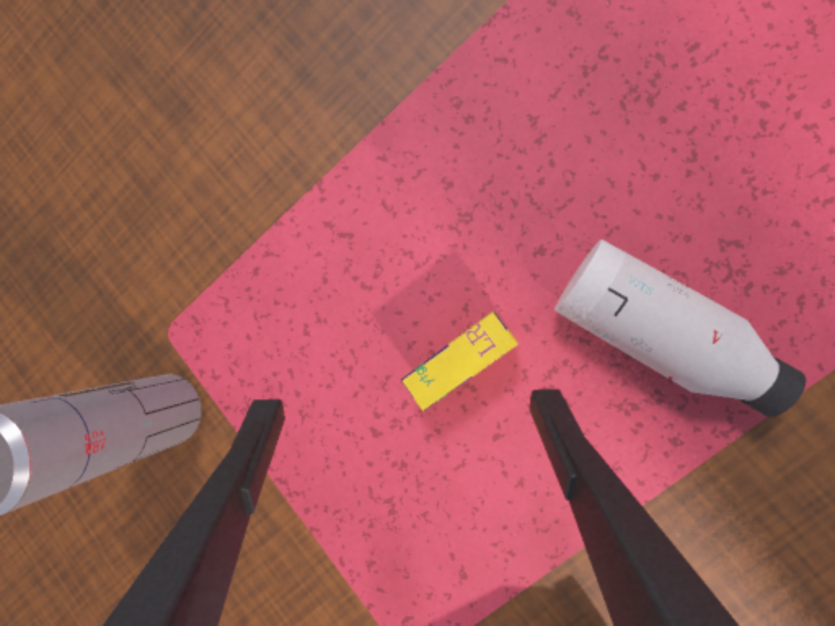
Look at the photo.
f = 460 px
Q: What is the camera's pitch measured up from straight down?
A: approx. 11°
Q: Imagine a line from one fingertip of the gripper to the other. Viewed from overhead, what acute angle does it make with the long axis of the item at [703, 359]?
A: approx. 34°
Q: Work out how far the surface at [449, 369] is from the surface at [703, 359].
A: approx. 133 millimeters
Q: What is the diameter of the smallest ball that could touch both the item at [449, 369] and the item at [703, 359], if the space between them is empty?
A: approx. 29 millimeters
